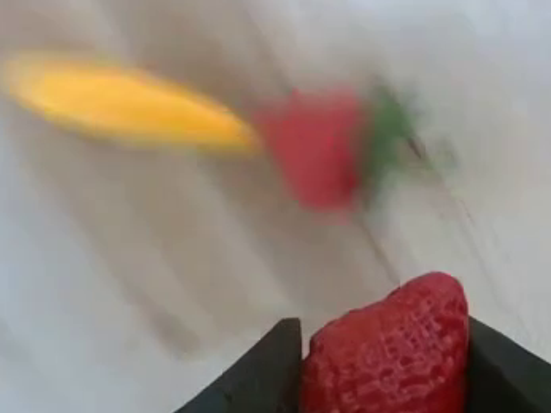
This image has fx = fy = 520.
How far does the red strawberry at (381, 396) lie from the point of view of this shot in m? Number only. 0.084
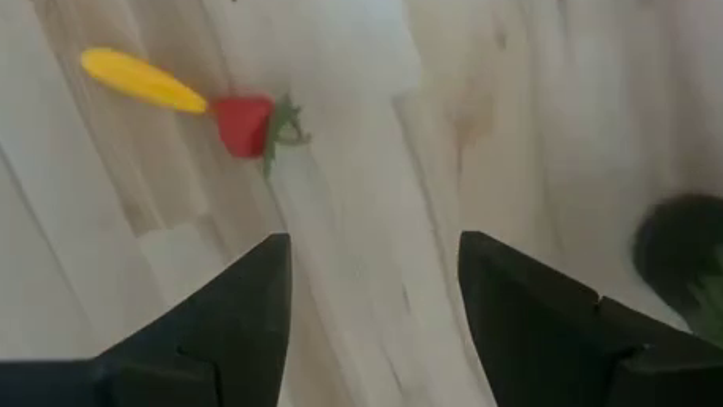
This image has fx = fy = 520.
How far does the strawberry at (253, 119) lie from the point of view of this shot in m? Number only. 0.246
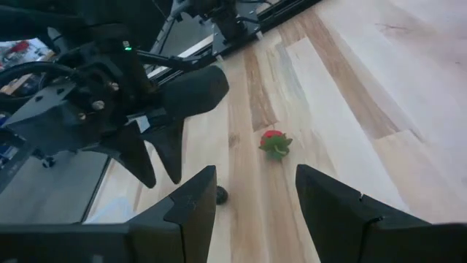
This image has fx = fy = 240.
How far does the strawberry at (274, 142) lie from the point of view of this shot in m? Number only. 0.285
